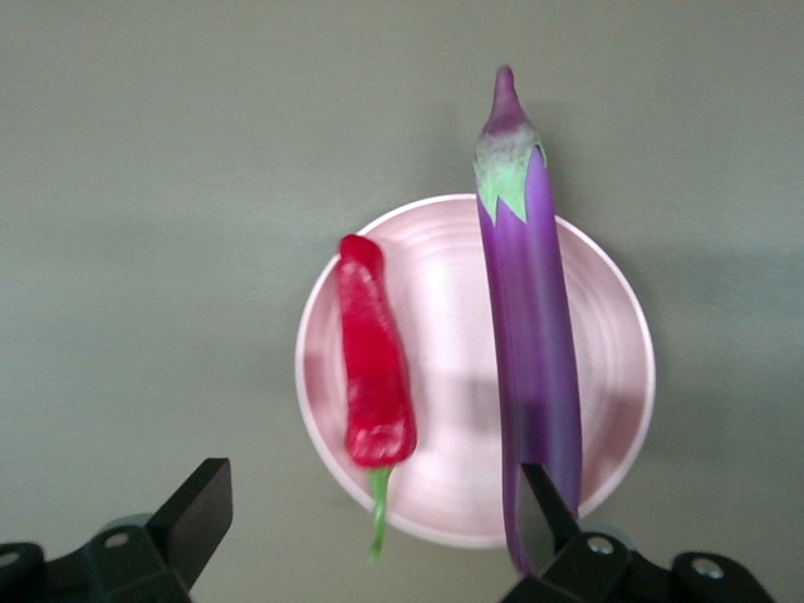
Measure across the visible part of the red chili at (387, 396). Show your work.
Physical size ≈ 3.5 cm
Opposite edges: (347, 398), (410, 395)
Size in the image = √((410 - 347)² + (398 - 395)²) = 63 px
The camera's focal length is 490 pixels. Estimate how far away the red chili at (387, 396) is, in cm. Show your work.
Distance from the camera = focal length · physical size / size in the image = 490 · 3.5 / 63 = 27.2 cm
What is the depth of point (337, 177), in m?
0.306
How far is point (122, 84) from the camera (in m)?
0.333
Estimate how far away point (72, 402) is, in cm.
36.2
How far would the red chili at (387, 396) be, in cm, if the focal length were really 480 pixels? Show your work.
Distance from the camera = focal length · physical size / size in the image = 480 · 3.5 / 63 = 26.7 cm
